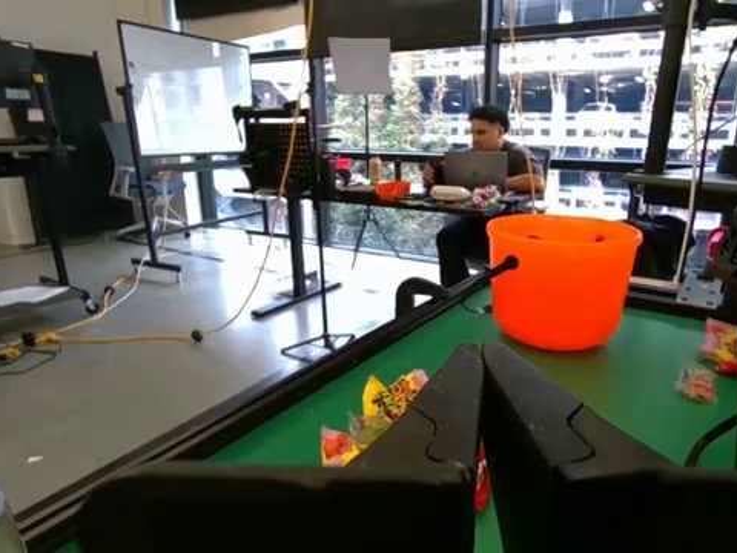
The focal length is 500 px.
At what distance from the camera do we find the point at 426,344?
1.884 ft

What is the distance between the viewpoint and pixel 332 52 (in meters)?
3.345

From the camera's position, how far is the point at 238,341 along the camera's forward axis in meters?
2.601

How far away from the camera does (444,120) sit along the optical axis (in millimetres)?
3447

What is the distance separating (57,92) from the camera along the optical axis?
4.046 metres

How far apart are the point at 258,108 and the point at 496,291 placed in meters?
2.136

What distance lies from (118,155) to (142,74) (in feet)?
3.668

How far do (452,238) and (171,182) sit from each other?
9.069 feet

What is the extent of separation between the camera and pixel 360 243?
155.39 inches

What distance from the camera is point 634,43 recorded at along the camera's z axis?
281.0cm

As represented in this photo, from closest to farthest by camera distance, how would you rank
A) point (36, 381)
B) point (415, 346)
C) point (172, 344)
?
1. point (415, 346)
2. point (36, 381)
3. point (172, 344)

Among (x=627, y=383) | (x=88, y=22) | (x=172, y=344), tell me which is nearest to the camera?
(x=627, y=383)

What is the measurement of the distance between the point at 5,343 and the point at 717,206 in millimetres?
3096

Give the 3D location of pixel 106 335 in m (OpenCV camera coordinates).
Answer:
(-1.359, 0.311, 2.725)

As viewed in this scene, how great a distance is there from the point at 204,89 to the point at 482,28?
1983 mm

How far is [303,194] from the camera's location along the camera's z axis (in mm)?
2429

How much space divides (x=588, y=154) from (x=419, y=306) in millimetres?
2859

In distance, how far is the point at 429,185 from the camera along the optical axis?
8.318 feet

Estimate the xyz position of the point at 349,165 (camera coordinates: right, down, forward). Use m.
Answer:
(-0.101, -0.638, 2.887)

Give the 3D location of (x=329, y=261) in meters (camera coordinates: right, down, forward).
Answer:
(-0.287, -0.110, 3.860)

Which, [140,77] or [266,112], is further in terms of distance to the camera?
[140,77]

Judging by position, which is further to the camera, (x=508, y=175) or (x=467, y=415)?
(x=508, y=175)

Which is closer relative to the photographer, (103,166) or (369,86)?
(369,86)
